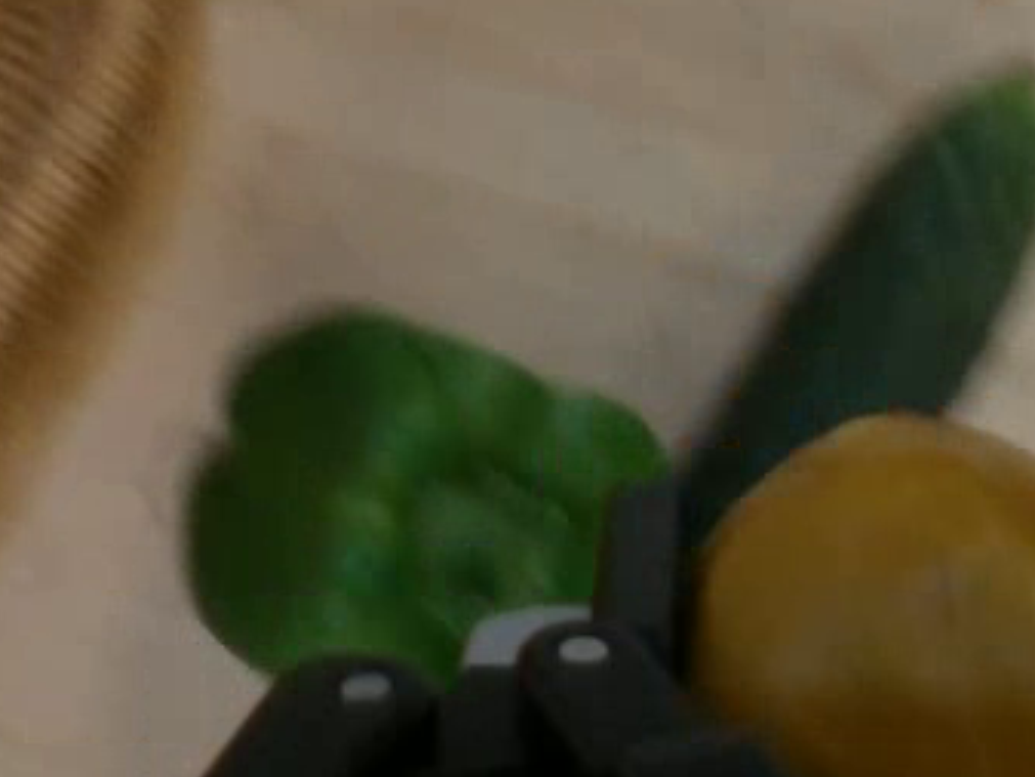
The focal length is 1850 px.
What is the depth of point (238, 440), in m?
0.33
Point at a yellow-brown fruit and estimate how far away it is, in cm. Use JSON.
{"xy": [916, 603], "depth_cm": 15.1}
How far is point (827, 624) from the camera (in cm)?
15.2
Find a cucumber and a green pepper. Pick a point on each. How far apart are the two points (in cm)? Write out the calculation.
Cucumber: at (889, 320), depth ≈ 34.1 cm
Green pepper: at (403, 489), depth ≈ 30.5 cm
Offset in the image plane ≈ 9.0 cm
Depth offset = 34.1 - 30.5 = 3.6 cm
Total distance = √(offset in the image plane² + depth offset²) = √(9.0² + 3.6²) = 9.7 cm
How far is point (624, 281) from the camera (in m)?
0.39
